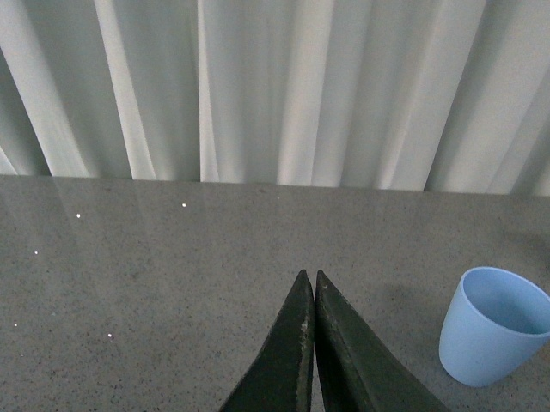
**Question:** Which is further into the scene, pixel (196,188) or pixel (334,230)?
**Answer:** pixel (196,188)

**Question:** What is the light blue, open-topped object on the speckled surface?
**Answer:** A cup

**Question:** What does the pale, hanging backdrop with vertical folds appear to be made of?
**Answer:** It appears to be made of fabric.

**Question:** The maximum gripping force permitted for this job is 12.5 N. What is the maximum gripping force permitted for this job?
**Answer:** 12.5 N

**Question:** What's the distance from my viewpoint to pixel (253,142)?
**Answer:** 629 millimeters

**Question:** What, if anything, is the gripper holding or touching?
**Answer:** The gripper does not appear to be holding or touching anything.

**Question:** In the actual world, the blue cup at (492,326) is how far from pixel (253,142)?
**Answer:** 469 millimeters

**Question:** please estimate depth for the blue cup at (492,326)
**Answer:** 273 millimeters

